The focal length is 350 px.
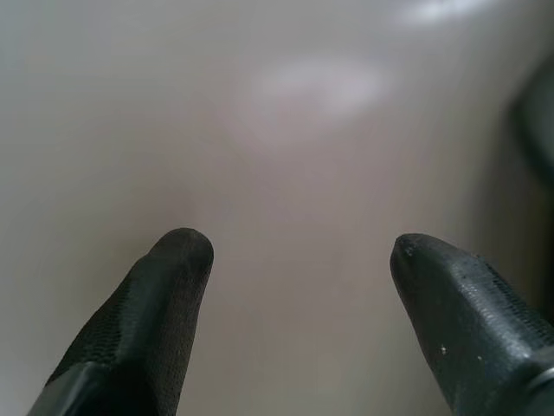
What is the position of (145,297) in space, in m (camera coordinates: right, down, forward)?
(-0.025, 0.017, 0.064)

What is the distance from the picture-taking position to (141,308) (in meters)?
0.062

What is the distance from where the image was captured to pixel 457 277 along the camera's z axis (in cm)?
6.8

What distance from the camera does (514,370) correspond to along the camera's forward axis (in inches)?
2.11

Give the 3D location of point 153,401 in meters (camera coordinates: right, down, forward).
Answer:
(-0.022, 0.034, 0.061)

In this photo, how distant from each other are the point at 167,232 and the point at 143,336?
0.129 ft

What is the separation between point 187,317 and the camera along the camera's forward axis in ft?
0.249

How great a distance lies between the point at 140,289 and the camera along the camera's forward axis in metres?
0.066

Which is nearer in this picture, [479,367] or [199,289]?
[479,367]

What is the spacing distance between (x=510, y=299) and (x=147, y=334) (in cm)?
6.3

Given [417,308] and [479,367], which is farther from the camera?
[417,308]

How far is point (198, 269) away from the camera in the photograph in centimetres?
8.7

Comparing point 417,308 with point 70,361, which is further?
point 417,308

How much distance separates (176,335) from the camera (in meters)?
0.069

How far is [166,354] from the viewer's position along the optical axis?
0.066m

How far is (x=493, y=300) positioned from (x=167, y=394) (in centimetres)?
6.2

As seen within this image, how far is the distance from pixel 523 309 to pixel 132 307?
0.068 m

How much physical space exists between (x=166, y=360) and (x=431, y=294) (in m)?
0.056

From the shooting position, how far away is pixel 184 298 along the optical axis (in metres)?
0.073

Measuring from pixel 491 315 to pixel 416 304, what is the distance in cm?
2.7

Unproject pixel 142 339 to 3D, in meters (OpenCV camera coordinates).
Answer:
(-0.023, 0.022, 0.059)
